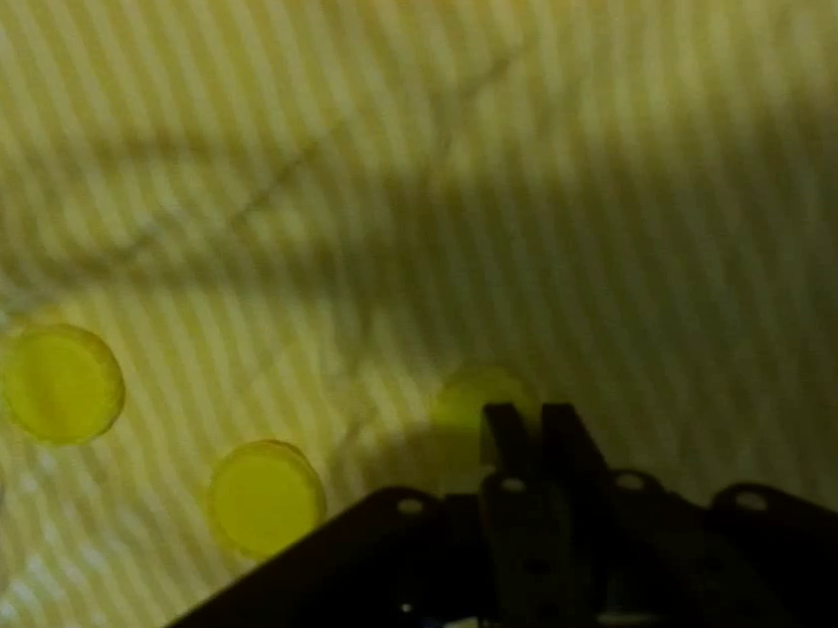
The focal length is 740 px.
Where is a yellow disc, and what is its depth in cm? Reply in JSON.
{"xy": [60, 371], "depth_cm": 19.4}
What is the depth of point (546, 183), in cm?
17.1
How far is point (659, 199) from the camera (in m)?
0.168
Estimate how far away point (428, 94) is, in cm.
16.9
